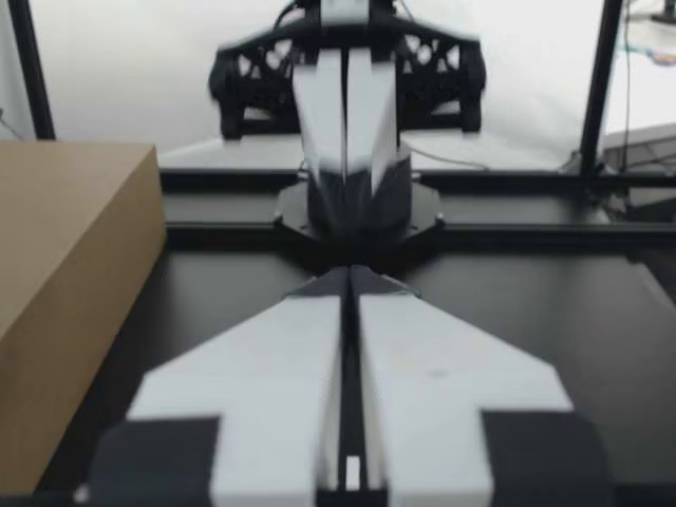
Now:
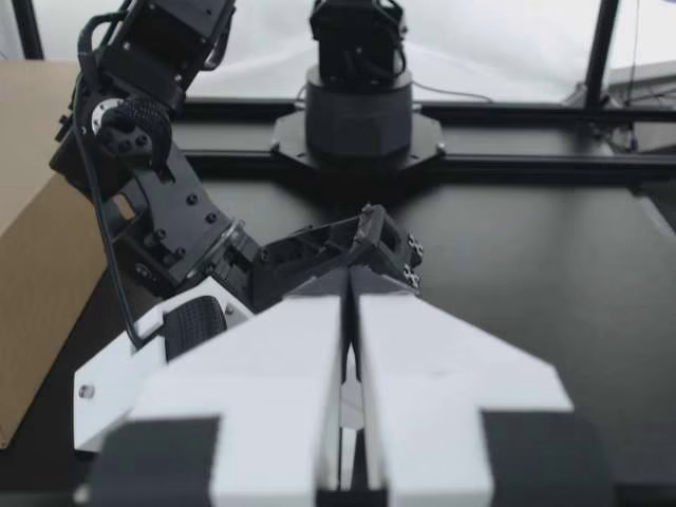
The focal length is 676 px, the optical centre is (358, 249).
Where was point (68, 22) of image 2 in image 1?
[78, 100]
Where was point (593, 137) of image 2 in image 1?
[589, 204]
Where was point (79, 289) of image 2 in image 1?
[84, 367]
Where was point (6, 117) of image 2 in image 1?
[17, 199]
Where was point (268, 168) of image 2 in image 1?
[271, 241]
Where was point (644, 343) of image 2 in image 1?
[645, 416]
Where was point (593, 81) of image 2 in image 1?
[587, 150]
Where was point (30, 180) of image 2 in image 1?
[39, 263]
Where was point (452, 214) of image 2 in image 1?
[452, 285]
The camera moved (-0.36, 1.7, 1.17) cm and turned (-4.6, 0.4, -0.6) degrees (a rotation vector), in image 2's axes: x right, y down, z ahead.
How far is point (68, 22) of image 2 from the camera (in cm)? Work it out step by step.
Match in image 1: (78, 100)
Lens distortion: small
Corrected for the turn = (78, 100) rotated by (4.6, -0.4, 0.6) degrees = (68, 38)
Parallax in y = 38 - 22 = 16 px
Pixels from centre = 38 - 249 = -211 px
Depth = (focal length * move down - pixels from centre * move ahead) / parallax = (676 * 1.7 - (-211) * 1.17) / 16 = (1149.2 - (-246.87)) / 16 = 1396.07 / 16 = 87.3 cm
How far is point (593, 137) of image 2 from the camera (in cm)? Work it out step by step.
Match in image 1: (589, 204)
Lens distortion: small
Corrected for the turn = (589, 204) rotated by (4.6, -0.4, 0.6) degrees = (586, 152)
Parallax in y = 152 - 137 = 15 px
Pixels from centre = 152 - 249 = -97 px
Depth = (focal length * move down - pixels from centre * move ahead) / parallax = (676 * 1.7 - (-97) * 1.17) / 15 = (1149.2 - (-113.49)) / 15 = 1262.69 / 15 = 84.2 cm
